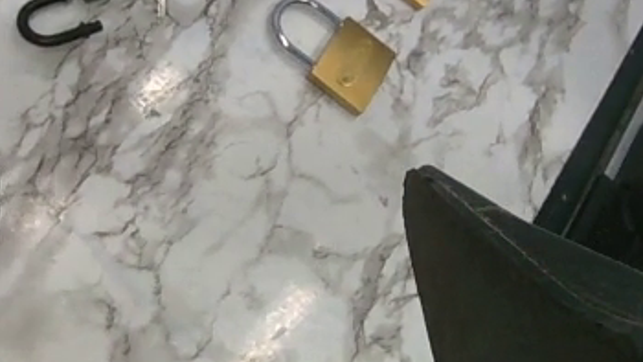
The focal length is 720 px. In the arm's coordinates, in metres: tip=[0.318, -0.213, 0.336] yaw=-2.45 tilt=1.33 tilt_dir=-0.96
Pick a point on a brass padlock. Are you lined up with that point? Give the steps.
Brass padlock: pixel (353, 65)
Going straight down, the gripper lands at: (43, 344)
Error right in the picture ≈ 0.208 m
Error up in the picture ≈ 0.209 m
Picture right, in the arm's axes = (cos(yaw), sin(yaw)) = (cos(-2.45), sin(-2.45)) = (-0.770, -0.638)
Picture up, in the arm's axes = (-sin(yaw), cos(yaw)) = (0.638, -0.770)
Move = error right × picture right + error up × picture up = 0.208 × (-0.770, -0.638) + 0.209 × (0.638, -0.770) = (-0.027, -0.294) m
Goal = tip + move = (0.318, -0.213) + (-0.027, -0.294) = (0.291, -0.507) m
Length of the move = √((-0.027)² + (-0.294)²) = 0.295 m
Lined up (within 0.02 m)? 0.295 ≥ 0.02, so no
